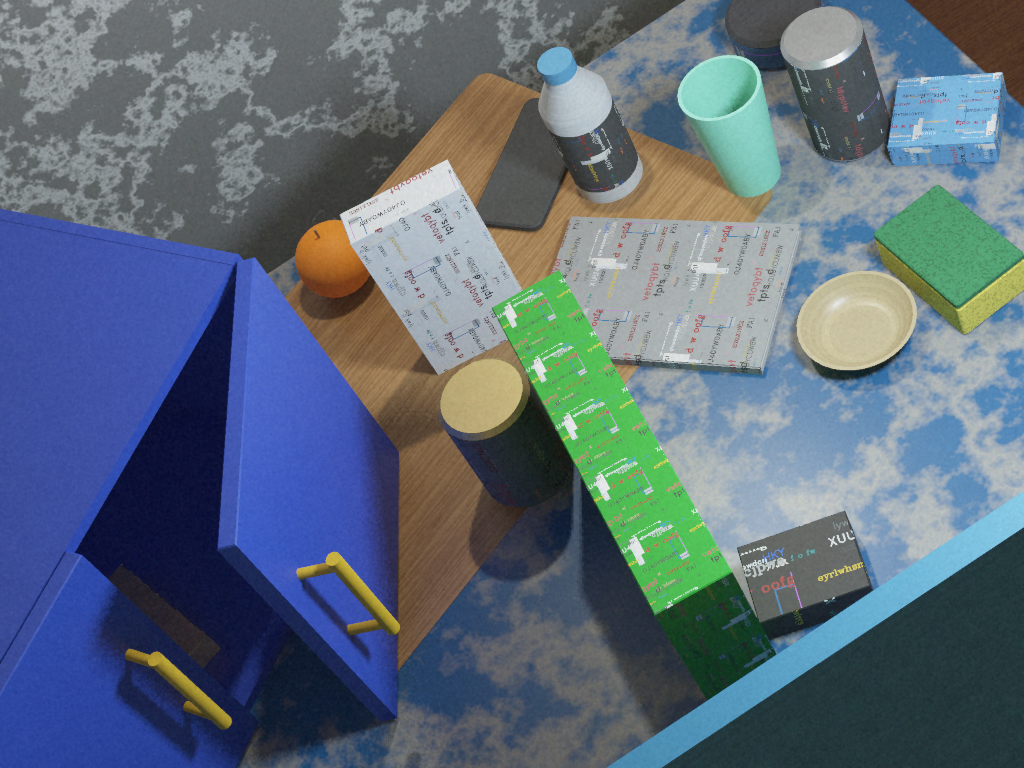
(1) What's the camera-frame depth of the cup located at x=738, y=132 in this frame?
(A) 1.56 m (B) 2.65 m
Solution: A
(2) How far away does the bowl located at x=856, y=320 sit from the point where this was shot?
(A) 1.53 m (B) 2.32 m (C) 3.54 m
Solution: A
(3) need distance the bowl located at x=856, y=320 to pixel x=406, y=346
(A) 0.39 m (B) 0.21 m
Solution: A
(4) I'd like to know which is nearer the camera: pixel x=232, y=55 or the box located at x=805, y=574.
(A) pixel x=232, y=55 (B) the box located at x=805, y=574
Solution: B
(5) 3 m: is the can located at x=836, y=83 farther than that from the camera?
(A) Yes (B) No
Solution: B
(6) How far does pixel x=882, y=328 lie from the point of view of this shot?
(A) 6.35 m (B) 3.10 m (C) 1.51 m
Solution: C
